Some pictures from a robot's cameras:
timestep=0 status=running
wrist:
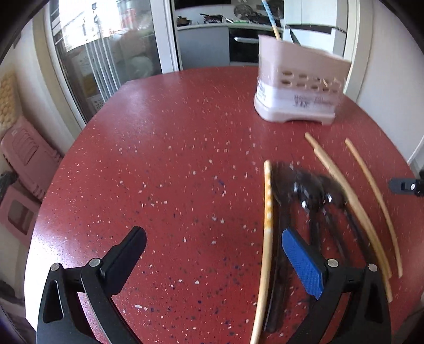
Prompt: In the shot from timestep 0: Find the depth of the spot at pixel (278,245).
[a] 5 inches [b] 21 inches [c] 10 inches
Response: a

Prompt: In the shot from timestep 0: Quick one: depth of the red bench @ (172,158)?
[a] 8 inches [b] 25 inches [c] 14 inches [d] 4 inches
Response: a

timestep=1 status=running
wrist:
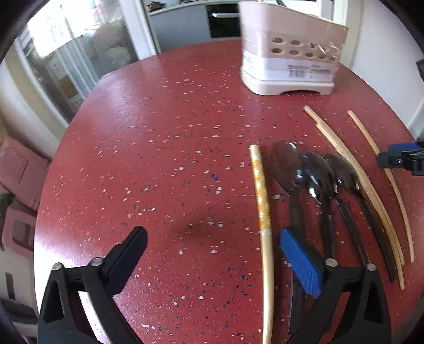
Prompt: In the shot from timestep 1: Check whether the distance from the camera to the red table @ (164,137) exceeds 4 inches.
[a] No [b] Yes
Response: b

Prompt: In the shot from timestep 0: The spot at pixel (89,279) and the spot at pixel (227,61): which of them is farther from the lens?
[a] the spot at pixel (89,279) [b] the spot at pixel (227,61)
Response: b

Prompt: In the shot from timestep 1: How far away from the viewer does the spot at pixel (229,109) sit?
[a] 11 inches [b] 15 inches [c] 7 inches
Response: c

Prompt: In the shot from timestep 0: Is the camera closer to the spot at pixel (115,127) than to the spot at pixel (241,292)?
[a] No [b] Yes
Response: a

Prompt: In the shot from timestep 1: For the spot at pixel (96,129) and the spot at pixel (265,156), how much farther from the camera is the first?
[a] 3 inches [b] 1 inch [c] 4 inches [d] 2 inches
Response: a

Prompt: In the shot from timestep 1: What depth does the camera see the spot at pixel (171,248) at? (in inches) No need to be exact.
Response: 5 inches

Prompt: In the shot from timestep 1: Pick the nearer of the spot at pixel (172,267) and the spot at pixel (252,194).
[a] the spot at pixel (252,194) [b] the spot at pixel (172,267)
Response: b

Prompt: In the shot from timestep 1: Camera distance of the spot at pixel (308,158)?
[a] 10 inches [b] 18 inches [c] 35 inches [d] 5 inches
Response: d

